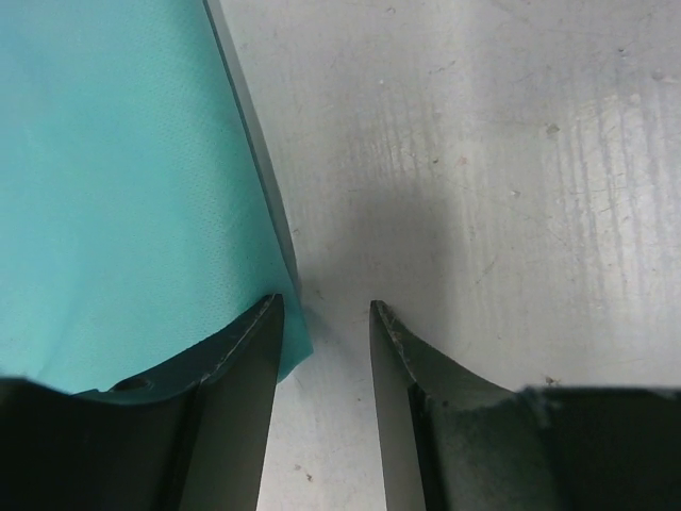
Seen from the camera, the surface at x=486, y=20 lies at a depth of 0.120m.
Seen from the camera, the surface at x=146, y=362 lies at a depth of 0.175m.
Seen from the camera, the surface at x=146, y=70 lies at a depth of 0.149m.
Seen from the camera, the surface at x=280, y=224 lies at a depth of 0.156m.
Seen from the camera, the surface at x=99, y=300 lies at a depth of 0.175m.
